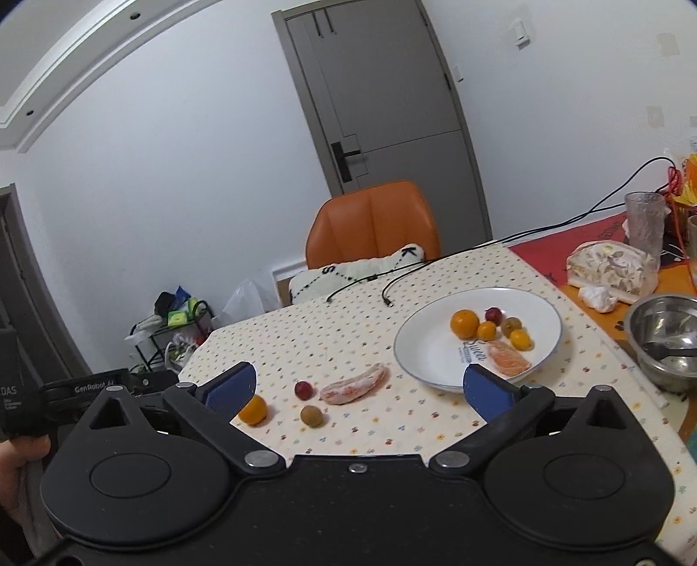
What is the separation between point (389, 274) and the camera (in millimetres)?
734

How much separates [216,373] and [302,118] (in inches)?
62.50

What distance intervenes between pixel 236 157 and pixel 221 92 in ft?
1.43

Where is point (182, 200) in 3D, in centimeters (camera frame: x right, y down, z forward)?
(-110.2, -54.6, 177.9)

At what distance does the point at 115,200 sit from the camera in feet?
5.67

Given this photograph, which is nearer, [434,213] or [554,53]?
[554,53]

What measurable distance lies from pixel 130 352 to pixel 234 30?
90.25 inches

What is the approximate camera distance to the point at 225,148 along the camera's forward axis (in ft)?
5.55

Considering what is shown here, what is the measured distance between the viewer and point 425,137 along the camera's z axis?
171.9 cm

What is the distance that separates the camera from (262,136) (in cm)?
168.6

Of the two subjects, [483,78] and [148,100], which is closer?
[483,78]

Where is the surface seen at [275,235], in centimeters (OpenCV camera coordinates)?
(-50.2, -31.2, 190.3)

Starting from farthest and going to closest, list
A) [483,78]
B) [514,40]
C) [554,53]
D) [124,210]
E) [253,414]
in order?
[124,210], [483,78], [514,40], [554,53], [253,414]

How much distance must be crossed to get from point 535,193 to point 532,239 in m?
0.75

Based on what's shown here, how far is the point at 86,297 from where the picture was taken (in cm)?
195.6

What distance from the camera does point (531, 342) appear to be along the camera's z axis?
350mm

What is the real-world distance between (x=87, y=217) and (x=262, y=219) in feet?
4.71

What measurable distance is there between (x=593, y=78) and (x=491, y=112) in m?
0.78

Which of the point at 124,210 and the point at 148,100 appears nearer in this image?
the point at 148,100

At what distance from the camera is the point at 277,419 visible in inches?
15.20

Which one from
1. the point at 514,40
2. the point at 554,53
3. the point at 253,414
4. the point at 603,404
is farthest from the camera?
the point at 514,40

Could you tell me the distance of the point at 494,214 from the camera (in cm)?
177.3

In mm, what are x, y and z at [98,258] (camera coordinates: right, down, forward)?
(-1954, -219, 1859)
